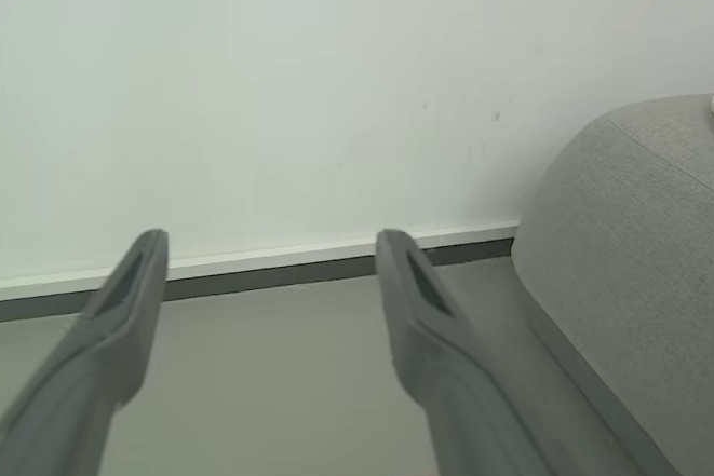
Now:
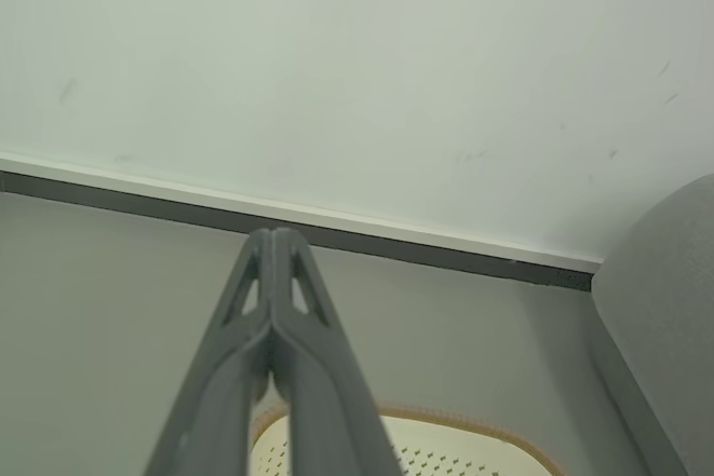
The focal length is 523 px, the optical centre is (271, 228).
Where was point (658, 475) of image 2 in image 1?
[629, 449]
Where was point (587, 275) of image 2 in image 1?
[506, 241]
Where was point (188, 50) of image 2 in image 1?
out of view
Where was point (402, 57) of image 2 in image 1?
[243, 75]
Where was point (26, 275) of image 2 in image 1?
out of view
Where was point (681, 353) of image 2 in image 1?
[617, 320]
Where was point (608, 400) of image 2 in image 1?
[559, 372]
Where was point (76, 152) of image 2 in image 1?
out of view
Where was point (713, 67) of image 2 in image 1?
[567, 4]
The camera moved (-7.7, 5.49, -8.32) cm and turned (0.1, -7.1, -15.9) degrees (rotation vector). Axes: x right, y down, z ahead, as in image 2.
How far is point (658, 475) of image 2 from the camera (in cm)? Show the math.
Same point in image 1: (629, 449)
Lens distortion: too large to triangulate
Depth by eye ≈ 56.5 cm
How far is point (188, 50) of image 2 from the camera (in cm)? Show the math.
Same point in image 1: out of view, so can't triangulate
Depth by eye ≈ 65.7 cm
